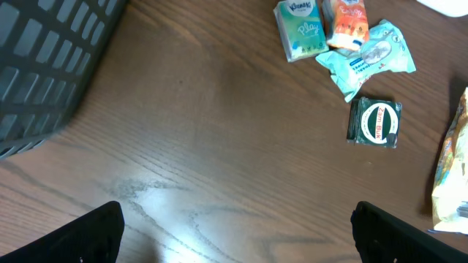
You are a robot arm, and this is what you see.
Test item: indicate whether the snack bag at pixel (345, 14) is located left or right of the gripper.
Right.
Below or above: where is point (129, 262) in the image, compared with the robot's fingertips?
Below.
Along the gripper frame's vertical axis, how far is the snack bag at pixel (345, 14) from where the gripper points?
7.4 cm up.
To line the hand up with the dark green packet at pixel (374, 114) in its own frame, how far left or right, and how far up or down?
19.0 cm to the right and 4.8 cm down.
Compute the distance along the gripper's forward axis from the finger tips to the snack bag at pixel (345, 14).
Around 25.2 cm.
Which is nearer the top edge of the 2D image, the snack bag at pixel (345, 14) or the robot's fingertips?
The snack bag at pixel (345, 14).
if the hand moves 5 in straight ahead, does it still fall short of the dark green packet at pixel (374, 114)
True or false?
True.
